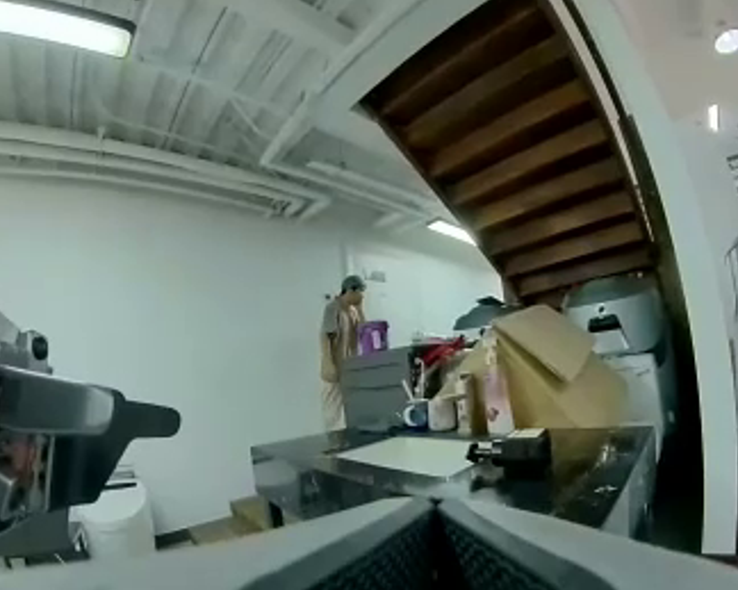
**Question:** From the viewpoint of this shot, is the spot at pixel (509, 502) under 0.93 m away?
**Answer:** yes

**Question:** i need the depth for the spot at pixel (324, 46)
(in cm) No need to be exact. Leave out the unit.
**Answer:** 170

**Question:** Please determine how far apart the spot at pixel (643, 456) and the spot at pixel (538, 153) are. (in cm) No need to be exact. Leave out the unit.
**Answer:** 201

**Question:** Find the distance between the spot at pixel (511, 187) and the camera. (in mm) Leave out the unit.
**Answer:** 2254

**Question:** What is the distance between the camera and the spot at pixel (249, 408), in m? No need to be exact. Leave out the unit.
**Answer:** 2.70

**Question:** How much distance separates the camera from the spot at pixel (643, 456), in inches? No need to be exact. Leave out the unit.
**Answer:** 17

